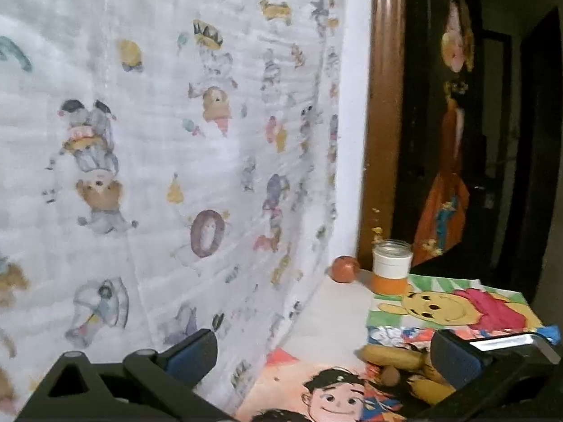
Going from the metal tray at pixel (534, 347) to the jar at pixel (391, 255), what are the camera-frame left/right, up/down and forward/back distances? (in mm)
left 235, up 164, forward 200
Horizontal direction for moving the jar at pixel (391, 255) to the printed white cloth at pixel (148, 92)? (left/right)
left
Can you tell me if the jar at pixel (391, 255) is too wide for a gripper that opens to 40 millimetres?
yes
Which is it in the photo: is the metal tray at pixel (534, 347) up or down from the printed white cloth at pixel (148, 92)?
down
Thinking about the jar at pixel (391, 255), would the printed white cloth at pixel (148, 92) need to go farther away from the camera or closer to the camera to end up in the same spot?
farther
